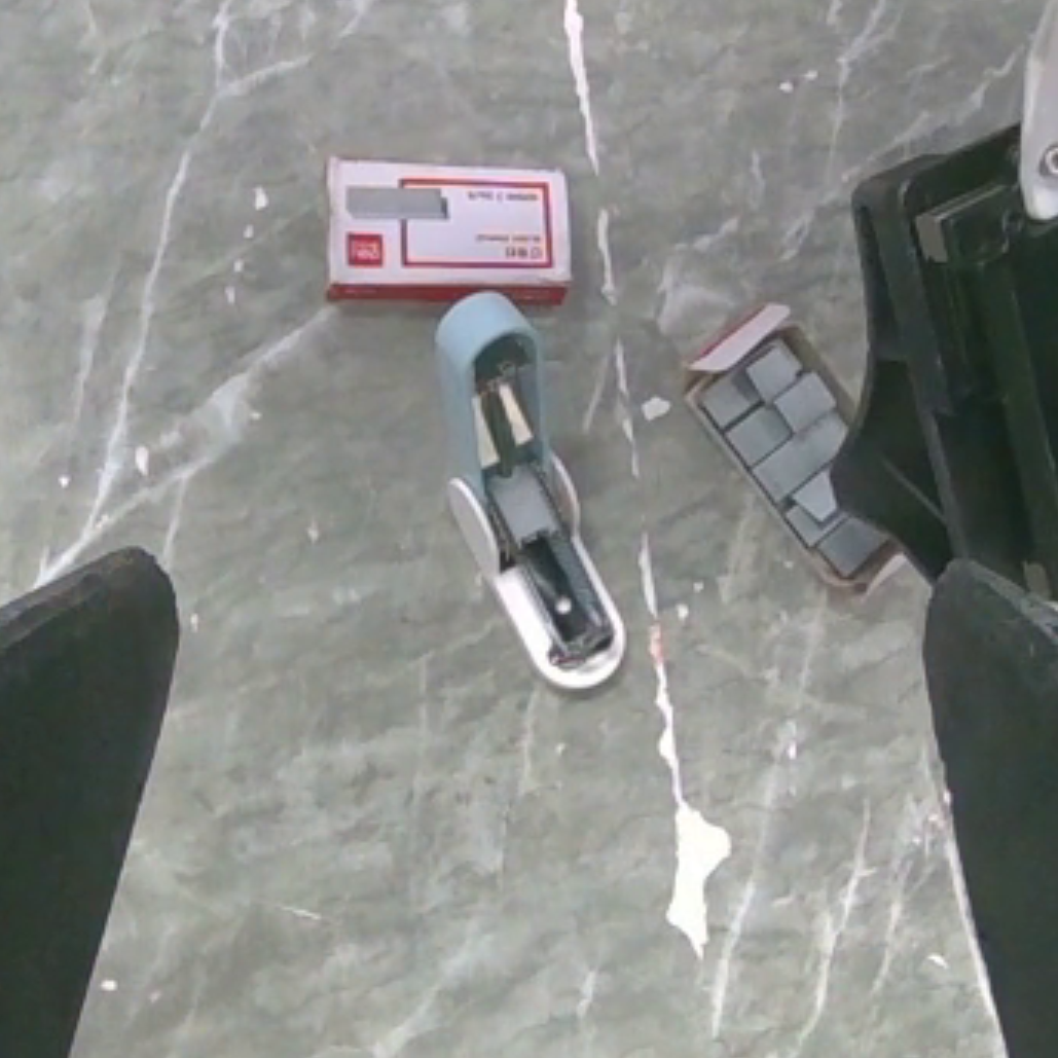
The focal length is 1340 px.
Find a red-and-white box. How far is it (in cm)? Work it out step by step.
Pixel: (442, 229)
Edge pixels: (332, 228), (569, 236)
Apparent span = sqrt((569 - 332)^2 + (236 - 228)^2) = 237 px
Physical span ≈ 6.7 cm
Distance = focal length * physical span / apparent span = 1340 * 6.7 / 237 = 37.9 cm
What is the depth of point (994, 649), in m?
0.124
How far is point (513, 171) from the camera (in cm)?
38.6
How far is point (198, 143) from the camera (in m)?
0.381
